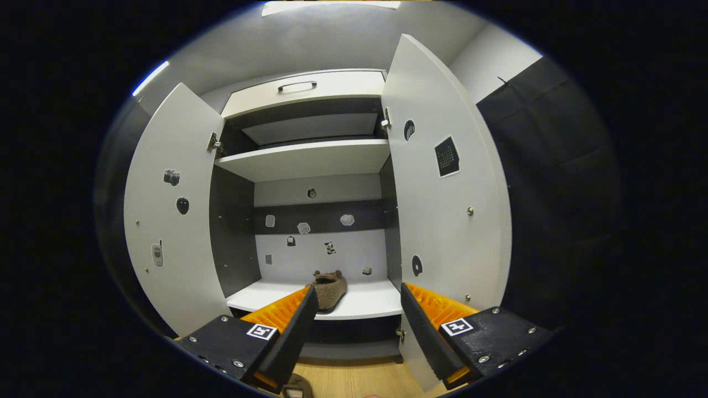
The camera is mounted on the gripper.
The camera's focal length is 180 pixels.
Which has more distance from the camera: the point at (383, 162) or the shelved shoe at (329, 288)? point at (383, 162)
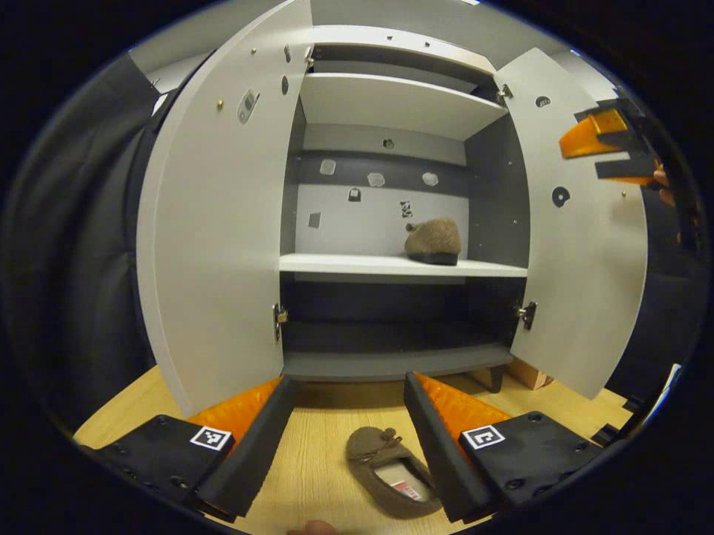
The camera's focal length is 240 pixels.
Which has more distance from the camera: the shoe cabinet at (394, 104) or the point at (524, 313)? shoe cabinet at (394, 104)
